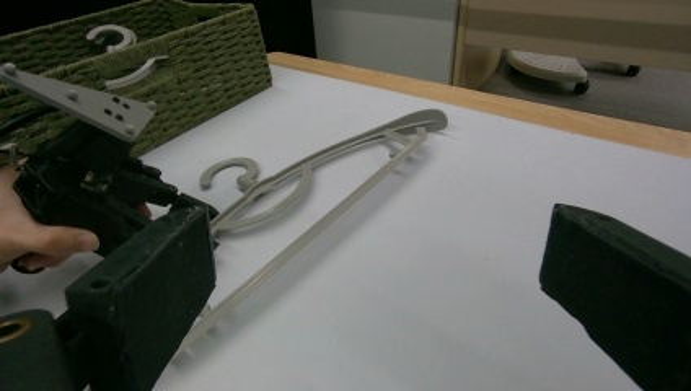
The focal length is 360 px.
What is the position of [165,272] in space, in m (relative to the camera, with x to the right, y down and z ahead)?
(-0.036, 0.016, 0.071)

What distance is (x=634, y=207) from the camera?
0.990 ft

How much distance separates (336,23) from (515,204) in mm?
1594

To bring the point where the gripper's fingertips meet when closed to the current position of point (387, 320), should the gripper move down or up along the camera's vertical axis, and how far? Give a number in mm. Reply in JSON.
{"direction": "down", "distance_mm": 81}

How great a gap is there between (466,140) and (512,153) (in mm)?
51

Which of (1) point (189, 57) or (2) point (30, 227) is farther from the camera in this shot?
(1) point (189, 57)

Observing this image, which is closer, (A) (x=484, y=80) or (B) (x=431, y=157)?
(B) (x=431, y=157)

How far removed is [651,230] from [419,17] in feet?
4.58

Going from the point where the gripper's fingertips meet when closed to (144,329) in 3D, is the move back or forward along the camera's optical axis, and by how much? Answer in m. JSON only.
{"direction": "back", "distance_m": 0.048}

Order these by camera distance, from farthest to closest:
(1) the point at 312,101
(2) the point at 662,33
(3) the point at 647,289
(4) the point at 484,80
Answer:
(4) the point at 484,80, (2) the point at 662,33, (1) the point at 312,101, (3) the point at 647,289

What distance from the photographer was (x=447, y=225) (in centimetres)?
30.8

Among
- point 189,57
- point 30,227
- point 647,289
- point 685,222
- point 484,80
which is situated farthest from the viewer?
point 484,80

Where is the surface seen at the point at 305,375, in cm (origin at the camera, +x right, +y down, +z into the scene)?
(-2.5, 11.4, 22.3)

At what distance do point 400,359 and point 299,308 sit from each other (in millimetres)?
80

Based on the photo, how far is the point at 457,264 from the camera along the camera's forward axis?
0.904 ft

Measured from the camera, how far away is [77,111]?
0.24 metres

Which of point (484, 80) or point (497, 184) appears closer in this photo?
point (497, 184)

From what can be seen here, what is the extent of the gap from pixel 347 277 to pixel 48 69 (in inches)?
23.28

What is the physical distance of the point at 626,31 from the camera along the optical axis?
3.694ft

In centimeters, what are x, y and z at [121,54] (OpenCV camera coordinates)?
(-25.1, -15.8, 39.4)

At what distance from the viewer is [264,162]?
409 millimetres

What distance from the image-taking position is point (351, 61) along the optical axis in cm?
175.0

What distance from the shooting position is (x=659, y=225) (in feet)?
0.94

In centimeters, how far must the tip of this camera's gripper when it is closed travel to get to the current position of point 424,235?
20.0

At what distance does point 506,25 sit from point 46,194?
4.899 feet

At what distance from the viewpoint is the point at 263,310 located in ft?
0.86

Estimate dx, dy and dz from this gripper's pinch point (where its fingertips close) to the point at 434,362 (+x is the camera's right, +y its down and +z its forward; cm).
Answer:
(4.7, 9.9, 10.9)
